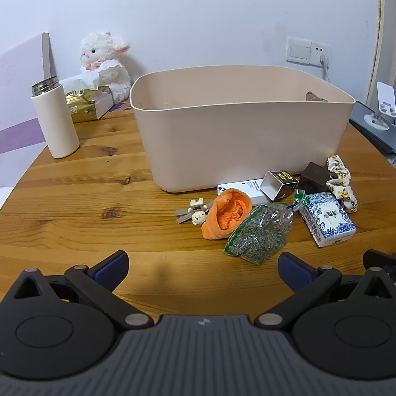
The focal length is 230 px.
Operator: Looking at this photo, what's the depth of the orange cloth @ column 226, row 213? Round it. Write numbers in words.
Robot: Twenty-three centimetres
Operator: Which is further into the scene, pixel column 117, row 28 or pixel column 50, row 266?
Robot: Pixel column 117, row 28
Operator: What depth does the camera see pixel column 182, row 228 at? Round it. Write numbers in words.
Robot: Twenty-five centimetres
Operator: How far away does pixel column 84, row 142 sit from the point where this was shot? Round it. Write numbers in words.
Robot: Forty-two centimetres
